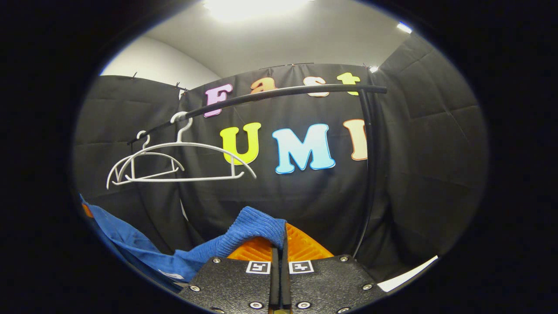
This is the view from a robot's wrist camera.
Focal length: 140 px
### Am I right that point (x=303, y=117) is closer to the camera than point (x=318, y=247), or not? Write 1 for yes and 0 for no.
0

### Am I right that point (x=233, y=81) is closer to the camera than point (x=335, y=148), or not? Write 1 for yes and 0 for no.
0

### Am I right that point (x=365, y=67) is closer to the camera than point (x=321, y=59), or not? Write 1 for yes and 0 for no.
1

### Where along the depth axis is point (x=222, y=102), counting from the camera?
26.3 cm

